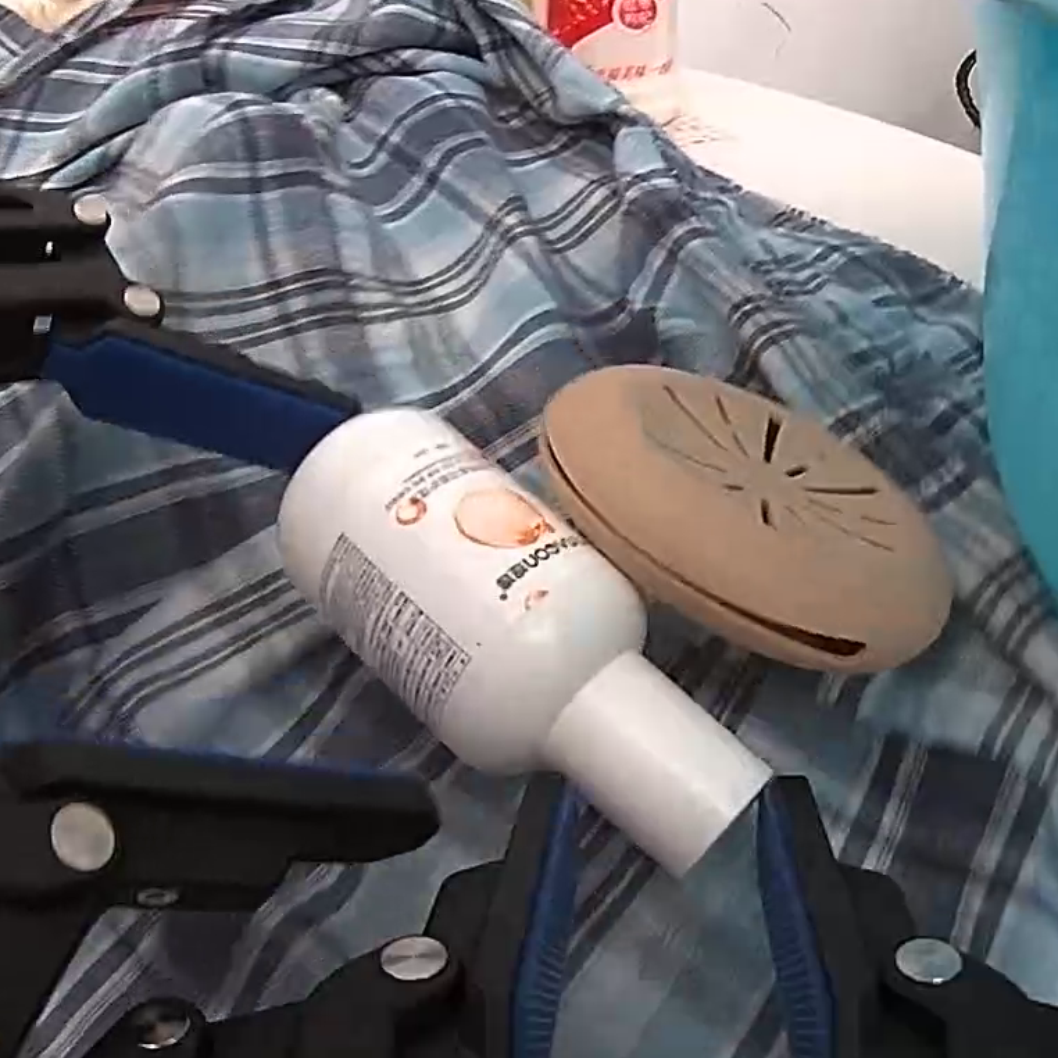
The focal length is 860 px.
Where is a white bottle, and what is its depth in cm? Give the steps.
Pixel: (456, 583)
Endpoints: (432, 728), (603, 556)
Size in pixels = sqrt((603 - 432)**2 + (728 - 556)**2) = 243 px
Real size ~ 3.6 cm
Depth = focal length * real size / size in pixels = 860 * 3.6 / 243 = 12.7 cm
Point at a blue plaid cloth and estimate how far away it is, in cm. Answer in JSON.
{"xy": [464, 152], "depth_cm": 23.7}
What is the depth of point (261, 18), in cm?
24.5
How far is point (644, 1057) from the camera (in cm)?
10.8
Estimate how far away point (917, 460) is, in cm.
19.1
